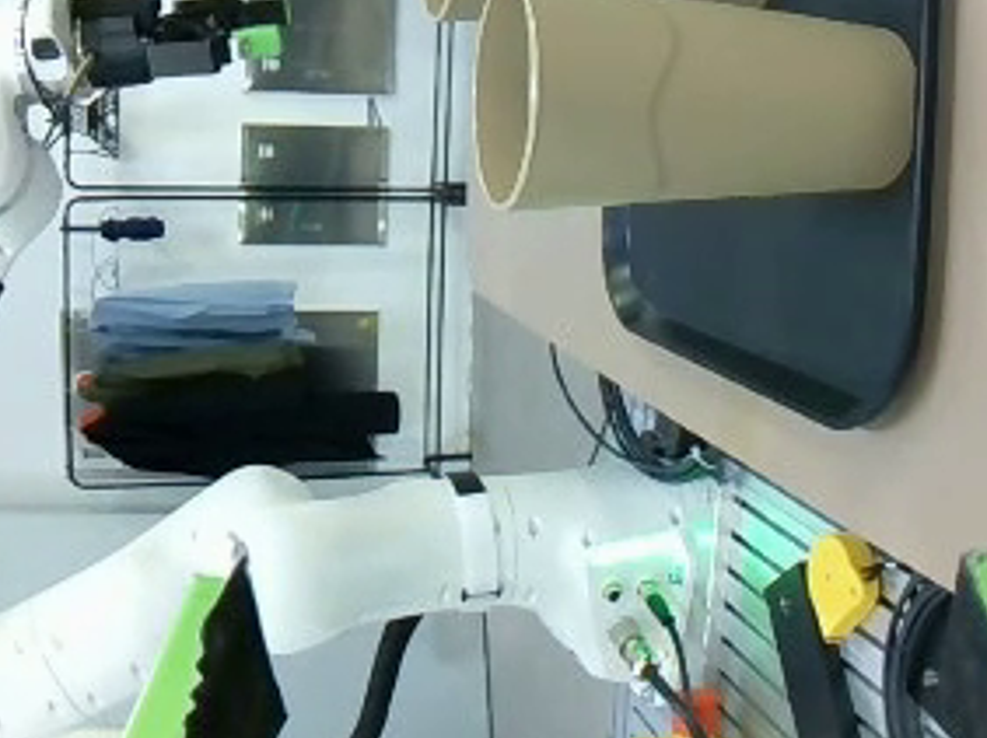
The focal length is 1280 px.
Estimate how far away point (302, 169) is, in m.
4.317
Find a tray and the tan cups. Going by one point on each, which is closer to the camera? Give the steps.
Tray: at (768, 285), depth ~ 59.9 cm
Tan cups: at (677, 106), depth ~ 43.6 cm
Comparison: 43.6 < 59.9
Closer to the camera: tan cups
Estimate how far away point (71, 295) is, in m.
4.096
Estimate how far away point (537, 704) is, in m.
4.333
